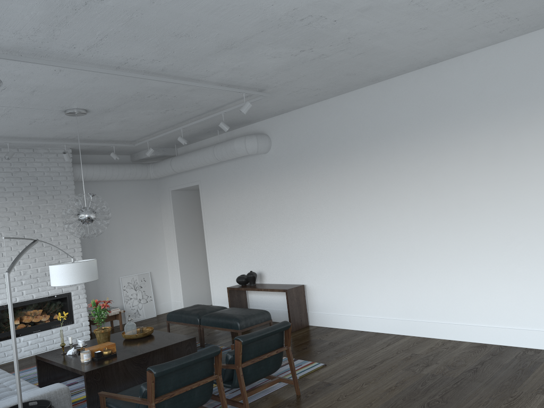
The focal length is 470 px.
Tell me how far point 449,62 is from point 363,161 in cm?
159

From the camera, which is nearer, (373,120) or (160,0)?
(160,0)

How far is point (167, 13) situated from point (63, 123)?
3.47 metres

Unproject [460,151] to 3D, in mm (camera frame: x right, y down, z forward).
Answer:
(2134, -597, 5323)

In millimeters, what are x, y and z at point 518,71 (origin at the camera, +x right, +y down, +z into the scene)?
(2543, -1361, 4856)

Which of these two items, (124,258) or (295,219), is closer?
(295,219)

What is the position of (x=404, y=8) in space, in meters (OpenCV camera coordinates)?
(1.06, -1.58, 3.80)

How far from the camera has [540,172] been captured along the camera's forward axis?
15.7 ft

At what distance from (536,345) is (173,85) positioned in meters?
4.71

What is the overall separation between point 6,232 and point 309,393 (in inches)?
209

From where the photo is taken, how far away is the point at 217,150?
7.65m

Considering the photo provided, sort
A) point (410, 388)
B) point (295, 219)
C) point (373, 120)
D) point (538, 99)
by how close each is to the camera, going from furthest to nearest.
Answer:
point (295, 219), point (373, 120), point (538, 99), point (410, 388)

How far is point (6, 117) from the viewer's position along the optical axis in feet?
18.4

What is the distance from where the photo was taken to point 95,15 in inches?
130

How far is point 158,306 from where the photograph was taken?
9.43m

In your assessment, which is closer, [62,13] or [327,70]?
[62,13]

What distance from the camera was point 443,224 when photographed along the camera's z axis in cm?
552

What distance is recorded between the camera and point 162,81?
4665mm

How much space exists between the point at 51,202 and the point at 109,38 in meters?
4.69

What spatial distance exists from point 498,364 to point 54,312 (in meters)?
6.36

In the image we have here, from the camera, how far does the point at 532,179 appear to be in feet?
15.8

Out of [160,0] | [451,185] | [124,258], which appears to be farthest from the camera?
[124,258]

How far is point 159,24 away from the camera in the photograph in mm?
3564
